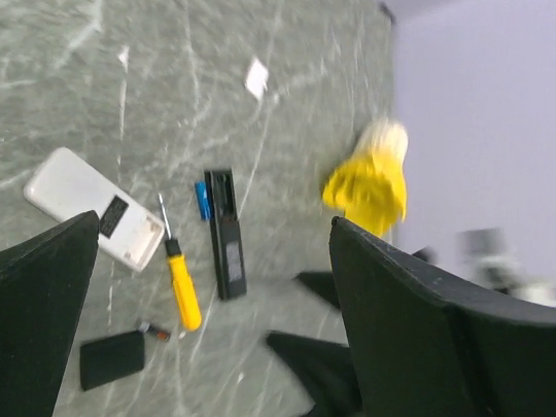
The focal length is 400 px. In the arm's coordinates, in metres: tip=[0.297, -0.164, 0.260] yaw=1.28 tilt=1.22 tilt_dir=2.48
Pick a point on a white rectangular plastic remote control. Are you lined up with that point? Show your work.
White rectangular plastic remote control: pixel (67, 188)
Going straight down, the gripper lands at: (8, 234)
Gap right in the picture ~ 0.036 m
Gap up in the picture ~ 0.039 m
Picture right, in the arm's axes = (cos(yaw), sin(yaw)) = (cos(1.28), sin(1.28)) = (0.287, 0.958)
Picture up, in the arm's axes = (-sin(yaw), cos(yaw)) = (-0.958, 0.287)
Move = gap right * picture right + gap up * picture up = 0.036 * (0.287, 0.958) + 0.039 * (-0.958, 0.287) = (-0.027, 0.046) m
New position = tip + move = (0.297, -0.164) + (-0.027, 0.046) = (0.270, -0.118) m
Length of the move = sqrt((-0.027)**2 + 0.046**2) = 0.053 m
Lined up (within 0.02 m)? 0.053 >= 0.02, so no
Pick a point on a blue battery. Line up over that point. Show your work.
Blue battery: pixel (202, 194)
Going straight down, the gripper lands at: (8, 234)
Gap right in the picture ~ 0.190 m
Gap up in the picture ~ 0.052 m
Picture right, in the arm's axes = (cos(yaw), sin(yaw)) = (cos(1.28), sin(1.28)) = (0.287, 0.958)
Picture up, in the arm's axes = (-sin(yaw), cos(yaw)) = (-0.958, 0.287)
Move = gap right * picture right + gap up * picture up = 0.190 * (0.287, 0.958) + 0.052 * (-0.958, 0.287) = (0.005, 0.197) m
New position = tip + move = (0.297, -0.164) + (0.005, 0.197) = (0.302, 0.033) m
Length of the move = sqrt(0.005**2 + 0.197**2) = 0.197 m
Lined up before moving (within 0.02 m)? 0.197 >= 0.02, so no
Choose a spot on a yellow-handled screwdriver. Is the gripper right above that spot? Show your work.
Yellow-handled screwdriver: pixel (183, 286)
Going straight down, the gripper lands at: (8, 234)
Gap right in the picture ~ 0.166 m
Gap up in the picture ~ -0.048 m
Picture right, in the arm's axes = (cos(yaw), sin(yaw)) = (cos(1.28), sin(1.28)) = (0.287, 0.958)
Picture up, in the arm's axes = (-sin(yaw), cos(yaw)) = (-0.958, 0.287)
Move = gap right * picture right + gap up * picture up = 0.166 * (0.287, 0.958) + (-0.048) * (-0.958, 0.287) = (0.094, 0.145) m
New position = tip + move = (0.297, -0.164) + (0.094, 0.145) = (0.391, -0.019) m
Length of the move = sqrt(0.094**2 + 0.145**2) = 0.173 m
Lined up (within 0.02 m)? 0.173 >= 0.02, so no
